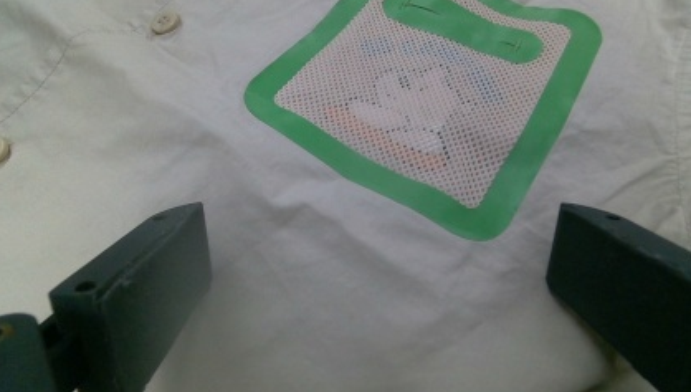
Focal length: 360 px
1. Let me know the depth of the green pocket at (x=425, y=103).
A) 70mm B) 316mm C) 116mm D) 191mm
C)
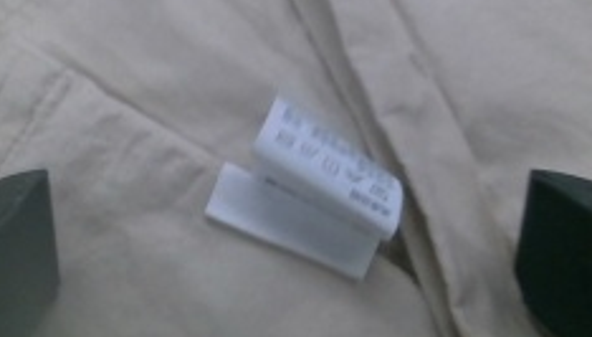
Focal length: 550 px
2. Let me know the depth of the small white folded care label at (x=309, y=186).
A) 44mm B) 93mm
B)
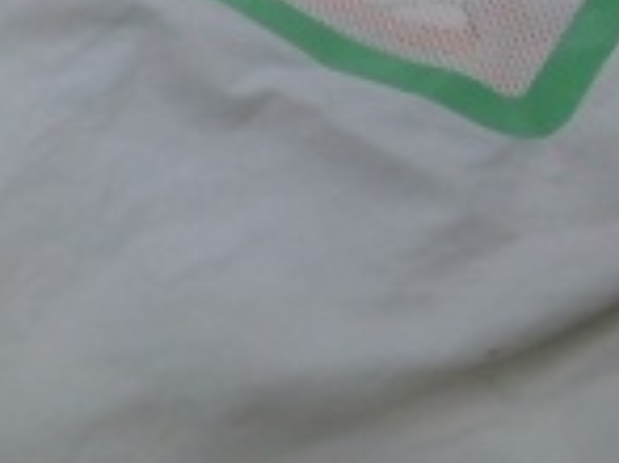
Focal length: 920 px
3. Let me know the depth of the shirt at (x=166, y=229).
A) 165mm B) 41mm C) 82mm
A)
